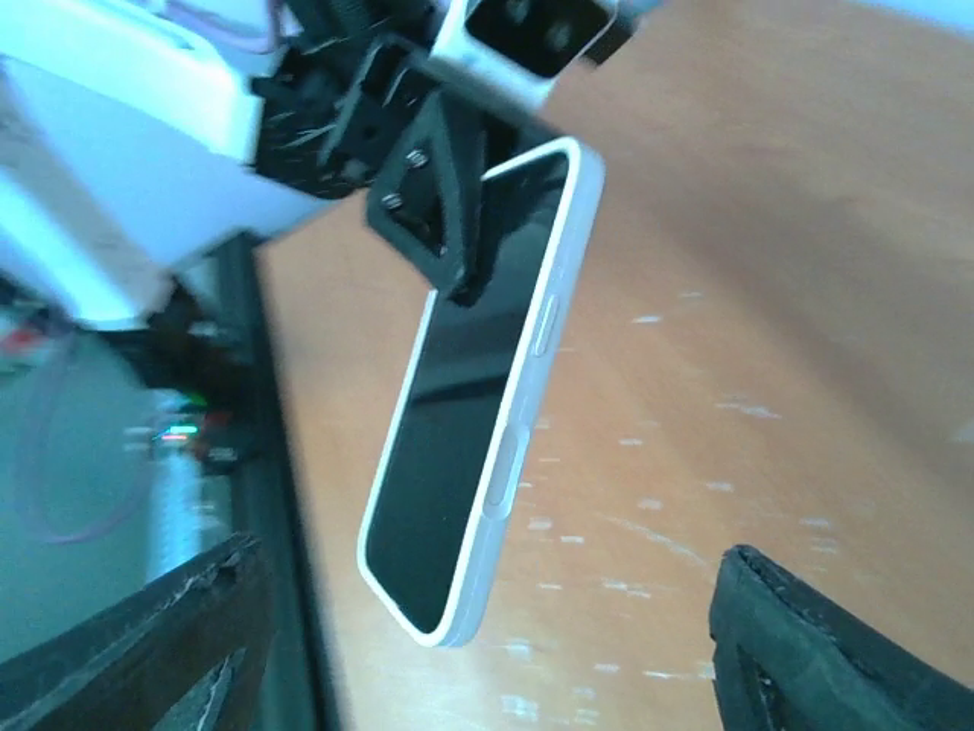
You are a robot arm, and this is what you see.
[request] What lateral offset separates the white phone case seen at (536, 351) from the gripper's fingertips, in millimetres?
[reply] 11 mm to the right
[request] Robot, how far forward along the gripper's pointing direction is the white phone case seen at (536, 351) from your fingertips, in millimetres?
[reply] 80 mm
